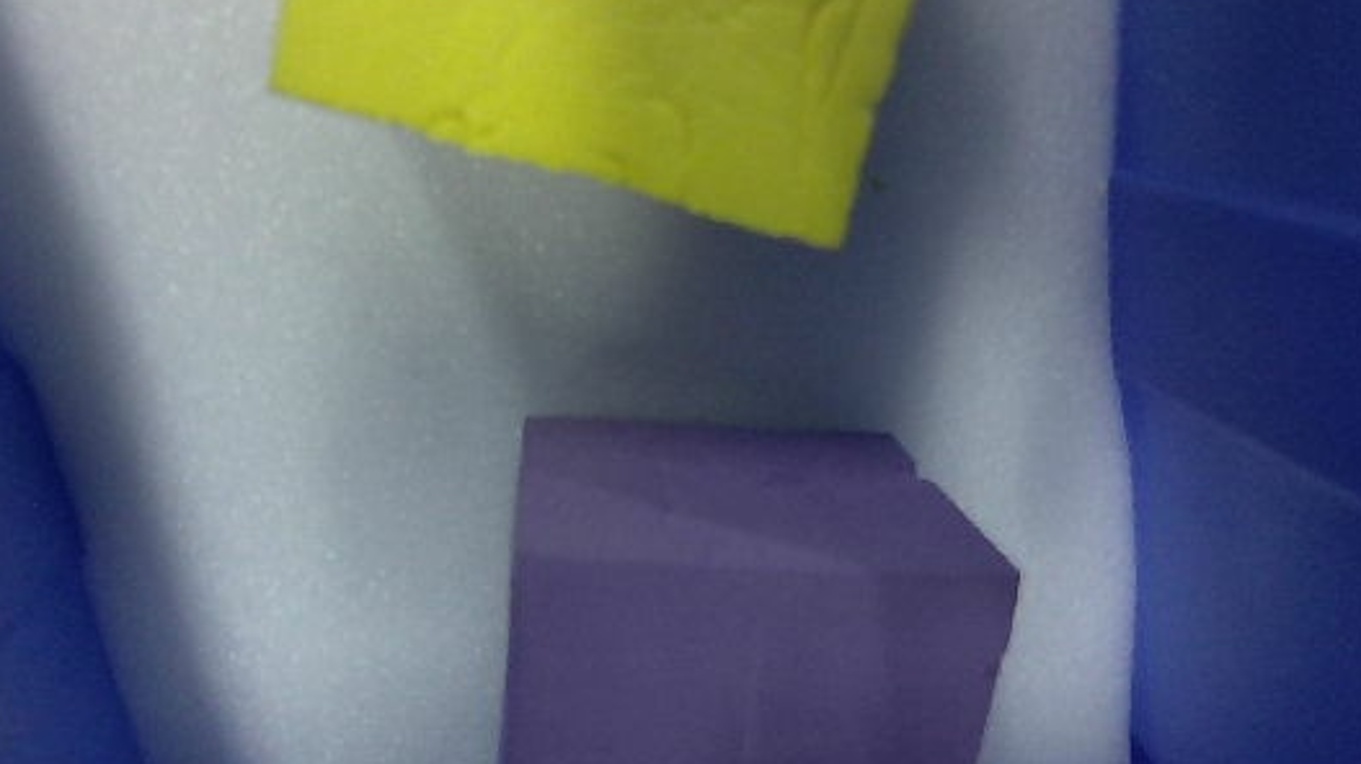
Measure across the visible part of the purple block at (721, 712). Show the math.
Actual size ≈ 5.6 cm
Edge pixels: (507, 694), (980, 735)
Size in pixels = √((980 - 507)² + (735 - 694)²) = 475 px
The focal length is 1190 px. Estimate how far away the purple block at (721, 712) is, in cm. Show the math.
Distance = focal length × actual size / size in pixels = 1190 × 5.6 / 475 = 14.0 cm
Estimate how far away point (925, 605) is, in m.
0.14
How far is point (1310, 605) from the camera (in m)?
0.15
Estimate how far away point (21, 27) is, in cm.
16.7
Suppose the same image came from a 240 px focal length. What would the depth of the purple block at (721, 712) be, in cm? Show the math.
Distance = focal length × actual size / size in pixels = 240 × 5.6 / 475 = 2.8 cm
